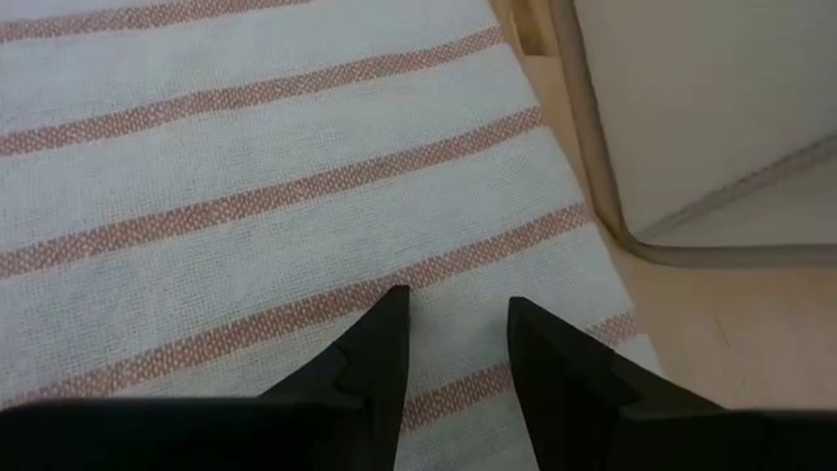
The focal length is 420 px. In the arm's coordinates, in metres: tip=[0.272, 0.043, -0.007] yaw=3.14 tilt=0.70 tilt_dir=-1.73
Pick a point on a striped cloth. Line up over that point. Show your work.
Striped cloth: at (277, 156)
Going straight down, the gripper lands at: (461, 309)
Offset right in the image ≈ -0.050 m
Offset up in the image ≈ 0.039 m
Image right, in the arm's axes = (cos(yaw), sin(yaw)) = (cos(3.14), sin(3.14)) = (-1.000, 0.002)
Image up, in the arm's axes = (-sin(yaw), cos(yaw)) = (-0.002, -1.000)
Move = offset right · image right + offset up · image up = -0.050 · (-1.000, 0.002) + 0.039 · (-0.002, -1.000) = (0.050, -0.039) m
New position = tip + move = (0.272, 0.043) + (0.050, -0.039) = (0.322, 0.004) m
Distance to move = √(0.050² + (-0.039)²) = 0.063 m
Lined up before moving (within 0.02 m)? 0.063 ≥ 0.02, so no
